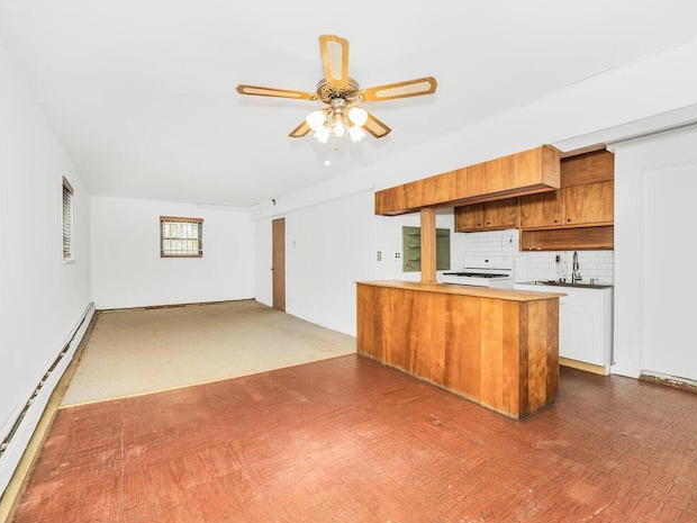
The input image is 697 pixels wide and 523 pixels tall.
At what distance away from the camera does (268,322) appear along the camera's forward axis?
6.61m

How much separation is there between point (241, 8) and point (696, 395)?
463 cm

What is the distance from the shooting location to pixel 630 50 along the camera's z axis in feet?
7.71

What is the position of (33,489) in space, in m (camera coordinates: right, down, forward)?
(-1.73, 1.25, 1.90)

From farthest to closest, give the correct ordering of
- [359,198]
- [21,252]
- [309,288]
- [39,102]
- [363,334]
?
[309,288] → [359,198] → [363,334] → [39,102] → [21,252]

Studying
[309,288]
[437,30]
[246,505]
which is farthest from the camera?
[309,288]

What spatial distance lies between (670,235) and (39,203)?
19.0ft

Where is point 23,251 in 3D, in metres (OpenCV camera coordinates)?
(-2.41, -0.07, 2.57)

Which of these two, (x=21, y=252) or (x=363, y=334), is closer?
(x=21, y=252)

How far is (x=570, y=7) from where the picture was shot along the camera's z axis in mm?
1937

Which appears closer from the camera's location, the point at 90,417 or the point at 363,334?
the point at 90,417

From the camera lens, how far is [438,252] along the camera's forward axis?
5698mm

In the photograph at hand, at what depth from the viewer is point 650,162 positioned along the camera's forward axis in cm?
333

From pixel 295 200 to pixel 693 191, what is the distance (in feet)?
18.8

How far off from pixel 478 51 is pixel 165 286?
828cm

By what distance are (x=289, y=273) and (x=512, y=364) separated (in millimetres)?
5515

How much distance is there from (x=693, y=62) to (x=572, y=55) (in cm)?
74

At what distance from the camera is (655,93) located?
2.46 metres

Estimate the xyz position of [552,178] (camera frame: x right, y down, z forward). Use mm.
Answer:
(1889, -770, 3196)

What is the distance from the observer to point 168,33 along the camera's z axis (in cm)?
211

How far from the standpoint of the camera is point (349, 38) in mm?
2183

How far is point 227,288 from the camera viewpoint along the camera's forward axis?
363 inches

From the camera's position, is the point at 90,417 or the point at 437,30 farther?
the point at 90,417
